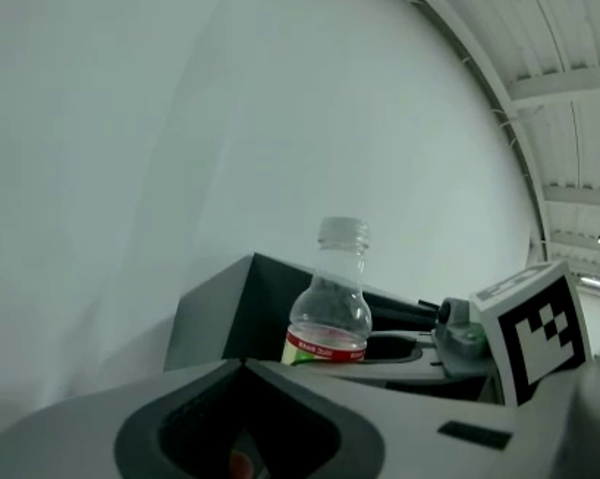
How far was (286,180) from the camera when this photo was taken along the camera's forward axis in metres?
0.63

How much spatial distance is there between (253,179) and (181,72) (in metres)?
0.32

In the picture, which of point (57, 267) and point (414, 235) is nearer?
point (57, 267)

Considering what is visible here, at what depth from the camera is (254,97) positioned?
21.76 inches

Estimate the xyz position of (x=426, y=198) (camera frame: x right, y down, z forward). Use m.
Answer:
(0.574, -0.185, 0.991)

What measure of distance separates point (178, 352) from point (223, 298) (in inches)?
8.28

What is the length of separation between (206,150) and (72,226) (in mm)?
339

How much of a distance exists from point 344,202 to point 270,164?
27.8 centimetres

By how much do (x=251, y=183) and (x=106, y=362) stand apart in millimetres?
596

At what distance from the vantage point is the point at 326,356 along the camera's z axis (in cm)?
14.8

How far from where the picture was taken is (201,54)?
42.2cm

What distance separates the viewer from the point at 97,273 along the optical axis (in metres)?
0.33

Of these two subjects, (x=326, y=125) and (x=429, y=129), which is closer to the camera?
(x=326, y=125)

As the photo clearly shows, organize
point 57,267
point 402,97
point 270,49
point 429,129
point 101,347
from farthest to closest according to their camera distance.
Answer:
1. point 429,129
2. point 402,97
3. point 270,49
4. point 101,347
5. point 57,267

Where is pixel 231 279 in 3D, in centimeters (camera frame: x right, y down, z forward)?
(-18.4, 10.8, 57.3)

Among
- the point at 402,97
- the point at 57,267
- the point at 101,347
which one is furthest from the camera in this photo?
the point at 402,97

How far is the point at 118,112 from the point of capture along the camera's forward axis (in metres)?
0.33

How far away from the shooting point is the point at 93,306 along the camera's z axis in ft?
1.08

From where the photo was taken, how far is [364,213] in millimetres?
795

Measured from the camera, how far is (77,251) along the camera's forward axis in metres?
0.30

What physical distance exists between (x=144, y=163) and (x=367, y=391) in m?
0.51

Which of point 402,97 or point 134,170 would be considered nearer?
point 134,170

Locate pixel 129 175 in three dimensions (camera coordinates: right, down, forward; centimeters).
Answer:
(-34.1, -14.3, 36.0)
